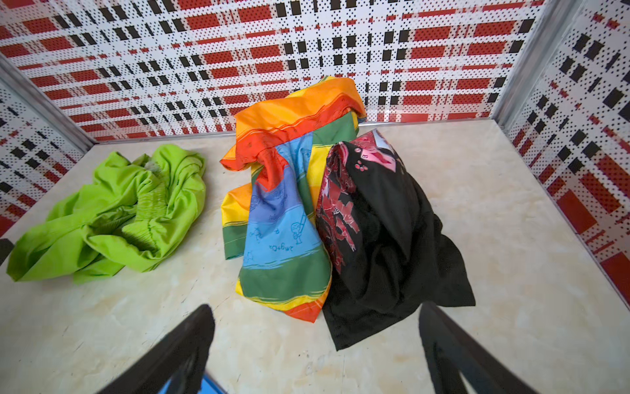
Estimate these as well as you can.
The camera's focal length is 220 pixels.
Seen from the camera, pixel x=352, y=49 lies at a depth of 49.3 cm.
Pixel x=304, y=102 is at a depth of 34.5 cm.
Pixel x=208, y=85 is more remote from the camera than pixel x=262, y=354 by 28.2 cm.
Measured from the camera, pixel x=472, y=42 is 45.6 cm away.
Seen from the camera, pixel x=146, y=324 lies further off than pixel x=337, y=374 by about 6.3 cm.
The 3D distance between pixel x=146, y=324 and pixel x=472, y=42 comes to 76.1 cm.
